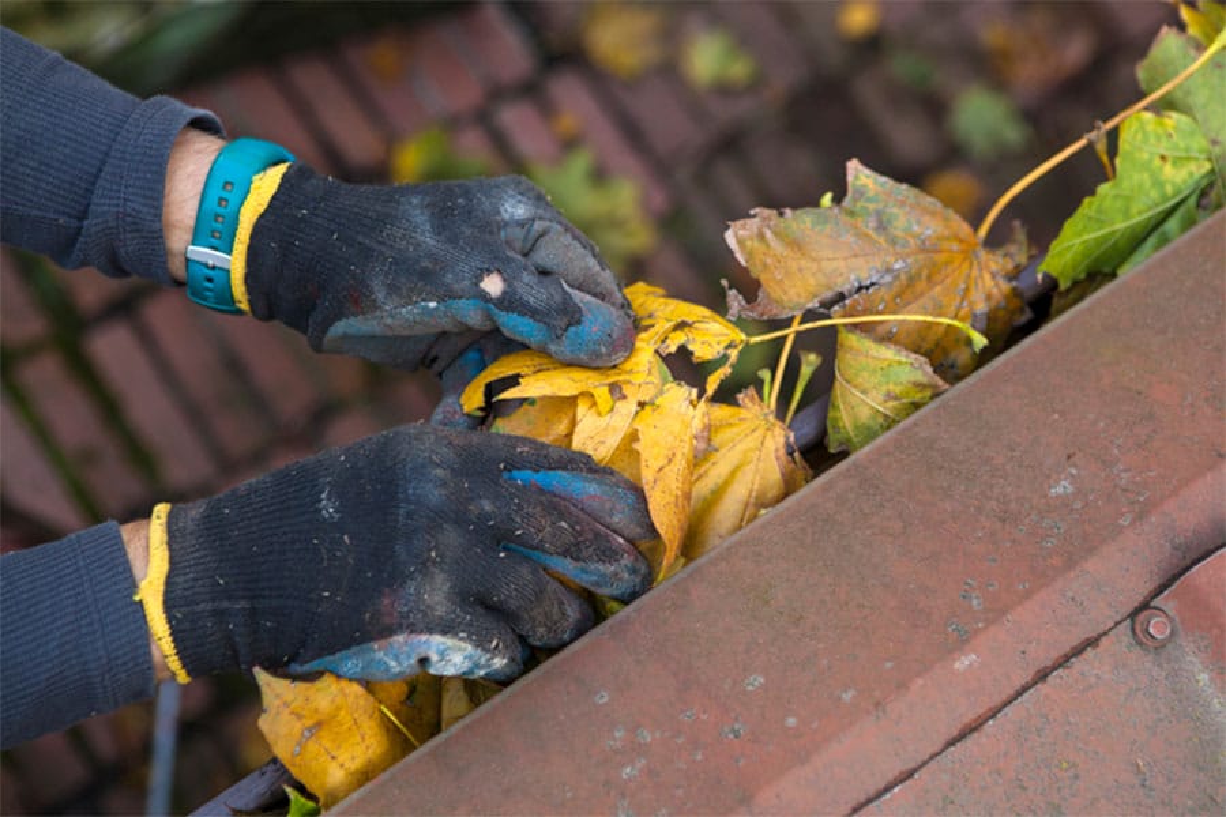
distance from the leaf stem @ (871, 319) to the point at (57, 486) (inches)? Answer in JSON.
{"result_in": 22.7}

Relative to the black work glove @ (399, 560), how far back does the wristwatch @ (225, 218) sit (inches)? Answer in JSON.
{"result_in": 4.7}

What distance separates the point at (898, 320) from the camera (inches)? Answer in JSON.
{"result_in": 28.7}

